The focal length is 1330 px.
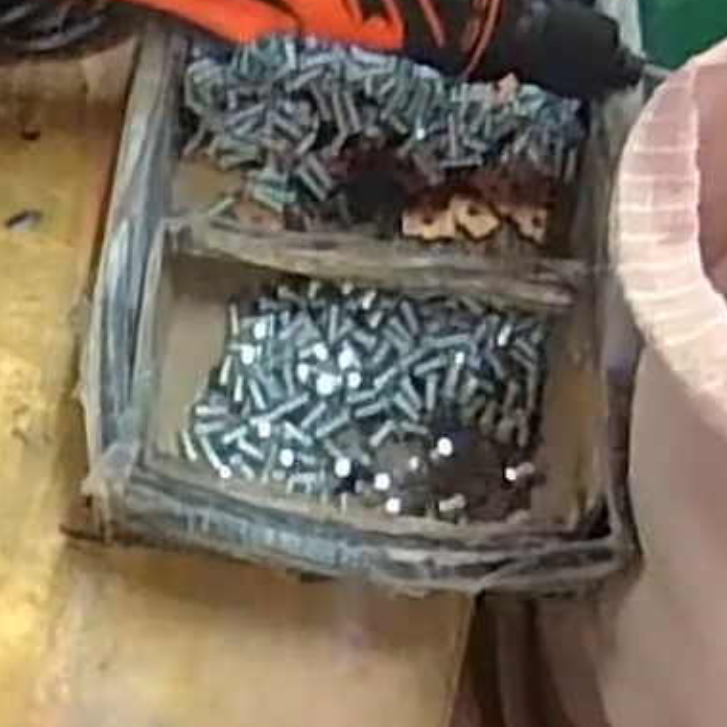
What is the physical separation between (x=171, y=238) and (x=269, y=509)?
0.331 feet

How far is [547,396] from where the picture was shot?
48.7 centimetres

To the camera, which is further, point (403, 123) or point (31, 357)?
point (403, 123)

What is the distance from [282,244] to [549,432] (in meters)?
0.12

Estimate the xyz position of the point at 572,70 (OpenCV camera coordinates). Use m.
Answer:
(0.074, -0.105, 0.486)

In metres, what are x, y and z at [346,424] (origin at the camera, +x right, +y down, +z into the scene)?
(-0.006, 0.022, 0.469)

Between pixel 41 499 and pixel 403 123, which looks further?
pixel 403 123

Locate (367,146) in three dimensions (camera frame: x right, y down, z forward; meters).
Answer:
(0.001, -0.084, 0.518)

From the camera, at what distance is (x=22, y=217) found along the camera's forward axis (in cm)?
49.1

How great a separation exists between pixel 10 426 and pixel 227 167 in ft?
0.43

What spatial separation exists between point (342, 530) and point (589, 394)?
10.2 centimetres

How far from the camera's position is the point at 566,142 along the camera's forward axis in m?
0.53

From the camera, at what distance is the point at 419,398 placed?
0.48 metres

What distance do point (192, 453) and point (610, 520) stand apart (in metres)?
0.14

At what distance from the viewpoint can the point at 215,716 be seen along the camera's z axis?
1.431 feet

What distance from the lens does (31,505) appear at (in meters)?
0.45

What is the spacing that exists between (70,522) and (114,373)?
6.7 centimetres

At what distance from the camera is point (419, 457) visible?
47.0cm

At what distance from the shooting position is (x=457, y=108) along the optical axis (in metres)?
0.53

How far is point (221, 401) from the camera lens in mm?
463

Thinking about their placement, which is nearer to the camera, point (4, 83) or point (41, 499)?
point (41, 499)
